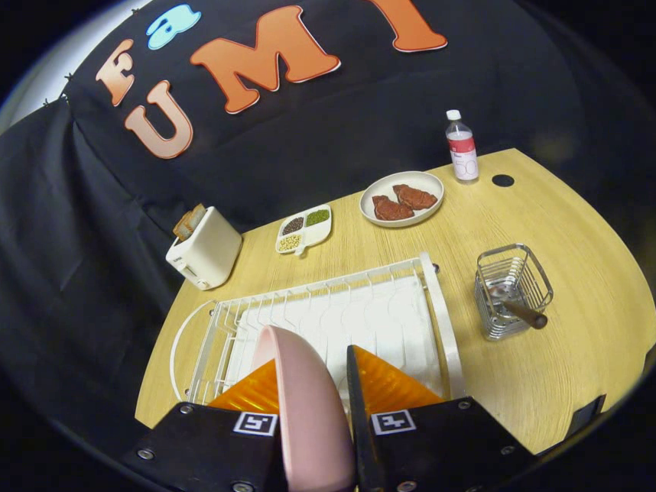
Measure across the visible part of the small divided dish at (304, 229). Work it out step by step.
True size: about 16.4 cm
Edge pixels: (275, 245), (331, 217)
Size in the image = sqrt((331 - 275)^2 + (245 - 217)^2) = 63 px
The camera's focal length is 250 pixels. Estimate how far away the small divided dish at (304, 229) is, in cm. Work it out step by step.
Distance from the camera = focal length * true size / size in the image = 250 * 16.4 / 63 = 65.1 cm
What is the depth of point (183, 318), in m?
0.593
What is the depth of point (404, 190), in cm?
55.5
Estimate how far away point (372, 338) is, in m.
0.328
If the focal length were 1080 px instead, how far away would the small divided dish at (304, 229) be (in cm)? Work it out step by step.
Distance from the camera = focal length * true size / size in the image = 1080 * 16.4 / 63 = 281.1 cm
